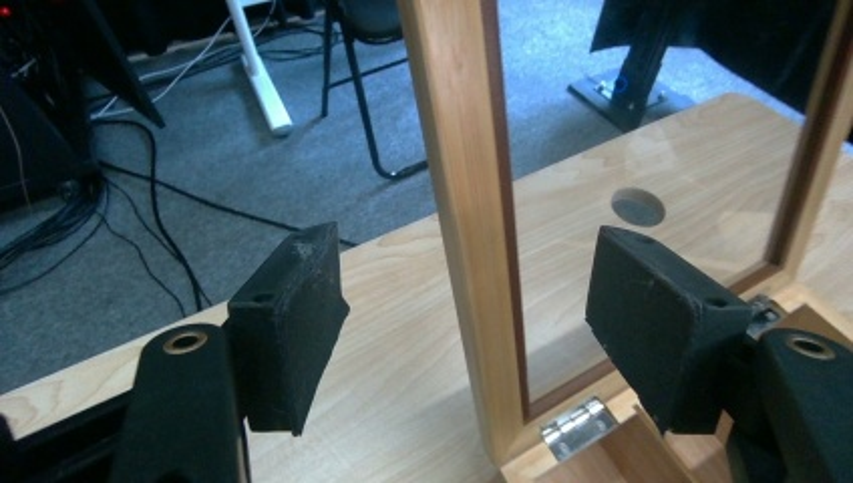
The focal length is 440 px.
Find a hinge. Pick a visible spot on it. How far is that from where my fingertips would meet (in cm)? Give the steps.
Where the fingertips would meet: pixel (463, 270), depth ~ 11.4 cm
Hinge: pixel (582, 425), depth ~ 22.2 cm
Ahead = object depth - fingertip depth = 22.2 - 11.4 = 10.8 cm
Right of the fingertips ~ 7.0 cm
Down from the fingertips ~ 8.6 cm
Distance = sqrt(ahead**2 + right**2 + down**2) = sqrt(10.8**2 + 7.0**2 + 8.6**2) = 15.5 cm
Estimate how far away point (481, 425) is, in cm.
20.4
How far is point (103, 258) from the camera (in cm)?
110.1
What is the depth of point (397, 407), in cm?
30.0
